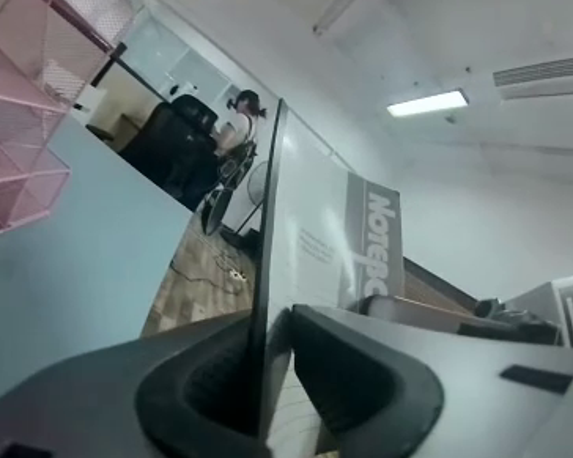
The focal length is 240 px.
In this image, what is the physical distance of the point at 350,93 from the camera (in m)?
3.401

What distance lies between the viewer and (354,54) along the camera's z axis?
2928 millimetres

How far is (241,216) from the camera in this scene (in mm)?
3626

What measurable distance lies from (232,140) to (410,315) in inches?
70.23

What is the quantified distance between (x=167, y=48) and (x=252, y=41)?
1.784 meters

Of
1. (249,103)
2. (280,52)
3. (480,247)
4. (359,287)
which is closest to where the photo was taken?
(359,287)

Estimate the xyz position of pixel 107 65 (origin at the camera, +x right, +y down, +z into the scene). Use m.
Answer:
(-0.913, -0.791, 0.835)

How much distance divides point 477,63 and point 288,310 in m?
3.163

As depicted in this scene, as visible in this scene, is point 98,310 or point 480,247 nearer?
point 98,310

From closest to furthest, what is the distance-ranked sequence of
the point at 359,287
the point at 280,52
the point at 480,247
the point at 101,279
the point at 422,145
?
the point at 359,287
the point at 101,279
the point at 480,247
the point at 280,52
the point at 422,145

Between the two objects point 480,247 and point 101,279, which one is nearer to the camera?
point 101,279

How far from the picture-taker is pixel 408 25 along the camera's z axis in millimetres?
1953

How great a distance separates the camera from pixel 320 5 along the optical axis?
246.2 centimetres

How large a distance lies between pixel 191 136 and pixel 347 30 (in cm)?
294.3

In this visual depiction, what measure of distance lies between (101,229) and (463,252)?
3.491 m

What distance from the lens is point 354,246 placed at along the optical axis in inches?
6.10

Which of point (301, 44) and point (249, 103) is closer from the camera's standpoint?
point (249, 103)

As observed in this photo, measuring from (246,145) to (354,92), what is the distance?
2.701 meters

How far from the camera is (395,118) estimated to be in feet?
11.601

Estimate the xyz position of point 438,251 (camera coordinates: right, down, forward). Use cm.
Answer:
(207.2, 36.0, 300.5)

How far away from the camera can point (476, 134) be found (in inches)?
101.24

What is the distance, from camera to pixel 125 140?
137.0cm

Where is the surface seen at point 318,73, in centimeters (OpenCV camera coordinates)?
(53.0, -241.2, 318.3)
